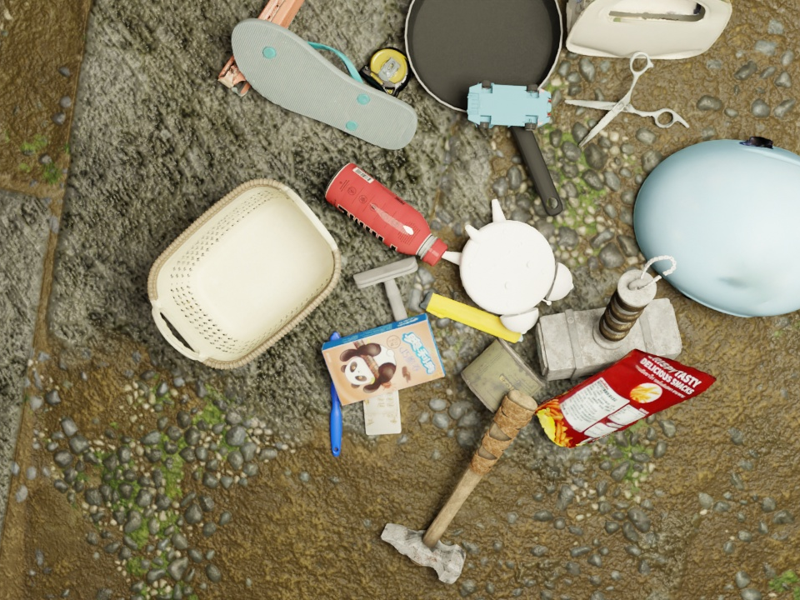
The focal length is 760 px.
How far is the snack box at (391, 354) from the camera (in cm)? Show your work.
Edge pixels: (329, 375), (436, 344)
Real span ≈ 15.2 cm
Span in pixels = sqrt((436 - 329)^2 + (375 - 344)^2) = 111 px
Distance from the camera = focal length * real span / span in pixels = 760 * 15.2 / 111 = 104.1 cm
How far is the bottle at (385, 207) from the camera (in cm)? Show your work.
Edge pixels: (334, 177), (442, 257)
Real span ≈ 18.2 cm
Span in pixels = sqrt((442 - 334)^2 + (257 - 177)^2) = 134 px
Distance from the camera = focal length * real span / span in pixels = 760 * 18.2 / 134 = 103.2 cm
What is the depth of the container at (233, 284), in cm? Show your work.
Edge pixels: (168, 343), (314, 213)
Real span ≈ 26.0 cm
Span in pixels = sqrt((314 - 168)^2 + (343 - 213)^2) = 195 px
Distance from the camera = focal length * real span / span in pixels = 760 * 26.0 / 195 = 101.3 cm
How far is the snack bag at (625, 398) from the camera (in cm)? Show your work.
Edge pixels: (552, 442), (703, 371)
Real span ≈ 21.6 cm
Span in pixels = sqrt((703 - 552)^2 + (442 - 371)^2) = 167 px
Distance from the camera = focal length * real span / span in pixels = 760 * 21.6 / 167 = 98.3 cm
